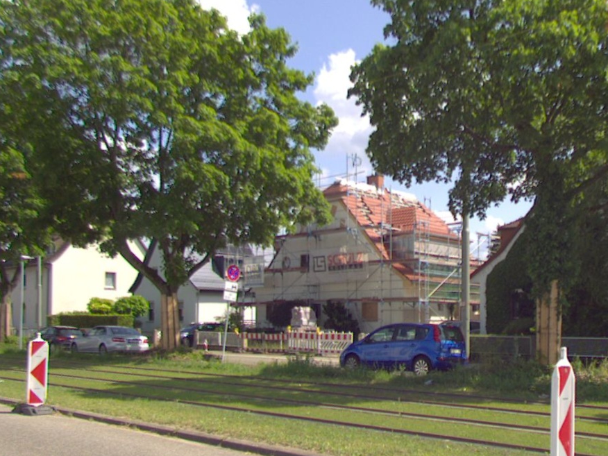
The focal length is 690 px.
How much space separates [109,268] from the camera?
6676 centimetres

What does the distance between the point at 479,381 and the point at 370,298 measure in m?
23.3

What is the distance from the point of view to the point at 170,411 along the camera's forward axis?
39.0ft

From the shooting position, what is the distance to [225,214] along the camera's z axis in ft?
96.4

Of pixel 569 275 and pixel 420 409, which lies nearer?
pixel 420 409

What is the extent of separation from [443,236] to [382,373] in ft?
79.0

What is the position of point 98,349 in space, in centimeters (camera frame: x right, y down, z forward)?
(-905, 529, 3172)

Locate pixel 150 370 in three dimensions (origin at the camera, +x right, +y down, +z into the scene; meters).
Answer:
(-5.10, 4.68, 23.77)

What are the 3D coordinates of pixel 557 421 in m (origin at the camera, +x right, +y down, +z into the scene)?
(3.92, 2.90, 10.14)

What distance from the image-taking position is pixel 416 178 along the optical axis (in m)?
19.2

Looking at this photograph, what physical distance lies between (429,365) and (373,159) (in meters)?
5.58

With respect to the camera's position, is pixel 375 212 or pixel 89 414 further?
pixel 375 212

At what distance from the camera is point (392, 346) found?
62.9 feet

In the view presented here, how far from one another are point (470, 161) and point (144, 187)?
54.1ft

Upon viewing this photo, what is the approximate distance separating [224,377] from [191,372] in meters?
2.47

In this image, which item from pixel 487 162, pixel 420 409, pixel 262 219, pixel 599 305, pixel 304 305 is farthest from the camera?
pixel 304 305

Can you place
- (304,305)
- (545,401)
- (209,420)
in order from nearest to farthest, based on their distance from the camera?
(209,420) < (545,401) < (304,305)

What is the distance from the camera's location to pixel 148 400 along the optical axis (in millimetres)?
13702

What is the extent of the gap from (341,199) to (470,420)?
30.6 meters

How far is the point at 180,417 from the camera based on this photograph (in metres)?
10.8

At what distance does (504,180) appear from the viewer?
2103 centimetres

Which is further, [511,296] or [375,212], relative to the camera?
[375,212]

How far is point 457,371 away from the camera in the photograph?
16.8m
